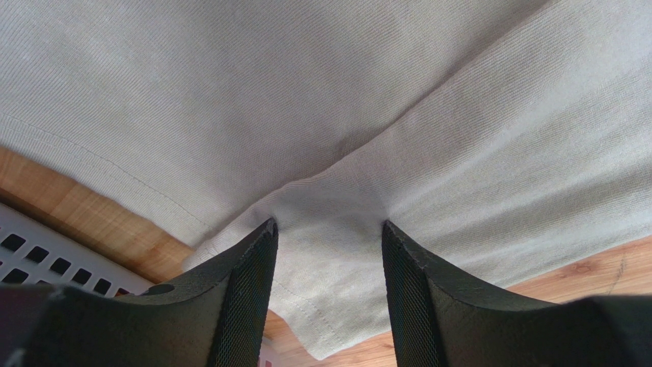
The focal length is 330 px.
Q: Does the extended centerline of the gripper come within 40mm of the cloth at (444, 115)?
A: No
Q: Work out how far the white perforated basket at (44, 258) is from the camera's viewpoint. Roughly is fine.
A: 154mm
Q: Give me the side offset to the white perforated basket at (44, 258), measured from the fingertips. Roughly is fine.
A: Left 134mm
